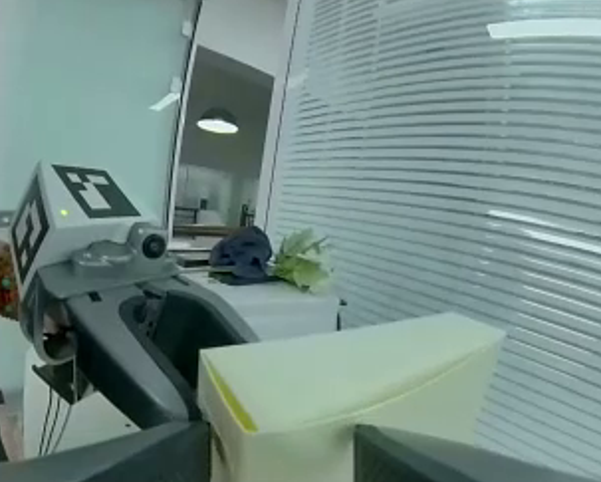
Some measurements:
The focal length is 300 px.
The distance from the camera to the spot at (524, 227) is 0.420 metres.
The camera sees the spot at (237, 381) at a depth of 0.098 metres.
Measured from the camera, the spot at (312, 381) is 0.102 metres away.
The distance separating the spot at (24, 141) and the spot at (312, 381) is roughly 1.745 metres.
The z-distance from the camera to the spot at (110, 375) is 0.111 metres.
